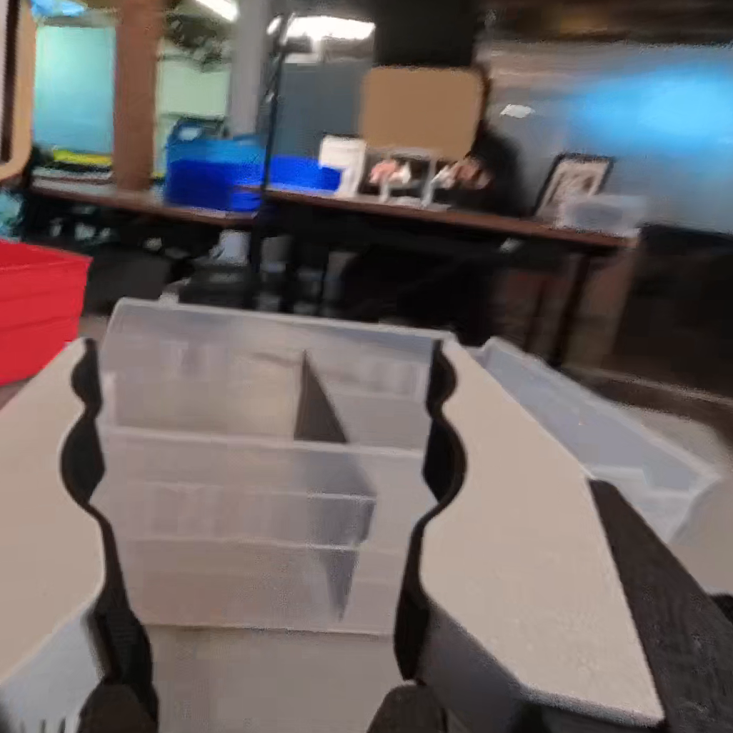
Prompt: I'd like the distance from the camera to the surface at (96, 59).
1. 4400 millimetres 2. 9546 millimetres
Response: 1

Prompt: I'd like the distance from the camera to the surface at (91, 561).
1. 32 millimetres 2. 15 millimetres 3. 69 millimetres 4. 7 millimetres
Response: 3

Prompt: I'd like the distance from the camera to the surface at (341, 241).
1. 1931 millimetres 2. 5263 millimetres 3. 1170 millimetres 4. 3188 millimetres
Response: 1

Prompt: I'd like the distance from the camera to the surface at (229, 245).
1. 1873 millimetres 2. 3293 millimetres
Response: 2

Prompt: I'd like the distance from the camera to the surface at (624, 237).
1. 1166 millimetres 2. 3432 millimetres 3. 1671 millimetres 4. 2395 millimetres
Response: 3

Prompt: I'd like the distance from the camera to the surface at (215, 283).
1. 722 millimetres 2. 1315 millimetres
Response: 1

